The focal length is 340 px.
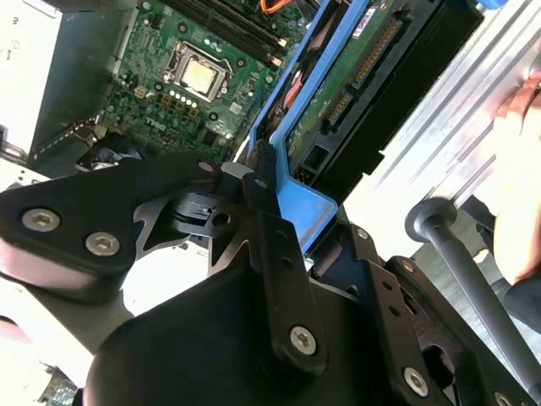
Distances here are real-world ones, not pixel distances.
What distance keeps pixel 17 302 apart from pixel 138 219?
33 millimetres

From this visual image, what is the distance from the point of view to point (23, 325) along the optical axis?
0.069 meters

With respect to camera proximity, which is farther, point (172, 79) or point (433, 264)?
point (433, 264)

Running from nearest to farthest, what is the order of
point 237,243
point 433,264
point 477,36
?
point 237,243
point 477,36
point 433,264

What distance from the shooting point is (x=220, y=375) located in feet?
0.197

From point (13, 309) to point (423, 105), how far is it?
47.8cm

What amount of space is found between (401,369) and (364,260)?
3.9cm

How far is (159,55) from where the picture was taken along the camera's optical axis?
0.392 metres

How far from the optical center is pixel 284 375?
0.062 metres

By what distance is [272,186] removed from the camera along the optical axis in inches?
4.93

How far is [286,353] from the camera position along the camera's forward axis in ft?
0.201

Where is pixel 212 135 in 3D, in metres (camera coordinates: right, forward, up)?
(-0.075, 0.441, 0.085)

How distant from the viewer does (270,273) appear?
0.255 feet

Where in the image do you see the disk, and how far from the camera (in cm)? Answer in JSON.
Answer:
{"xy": [355, 76], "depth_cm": 12.3}

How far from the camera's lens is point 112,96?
415mm

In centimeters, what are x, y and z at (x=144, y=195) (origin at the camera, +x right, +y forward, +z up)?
(-3.3, 8.8, 0.1)

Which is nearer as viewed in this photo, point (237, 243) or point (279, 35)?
point (237, 243)

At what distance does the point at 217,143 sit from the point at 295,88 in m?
0.266
